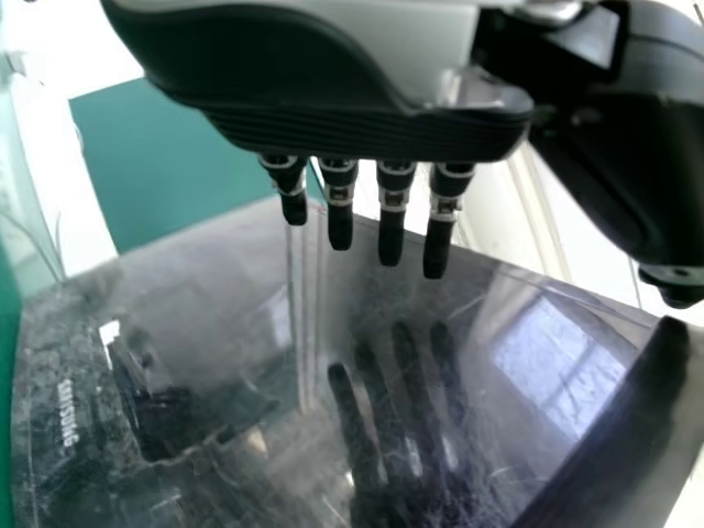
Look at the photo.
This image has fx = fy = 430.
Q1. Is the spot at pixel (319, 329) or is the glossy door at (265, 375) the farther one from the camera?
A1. the spot at pixel (319, 329)

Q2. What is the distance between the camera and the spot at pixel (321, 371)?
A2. 16.4 centimeters

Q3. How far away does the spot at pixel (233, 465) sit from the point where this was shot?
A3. 12.3 centimeters

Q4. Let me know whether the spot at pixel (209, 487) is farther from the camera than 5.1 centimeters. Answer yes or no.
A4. yes

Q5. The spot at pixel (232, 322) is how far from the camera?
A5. 20.9 centimeters

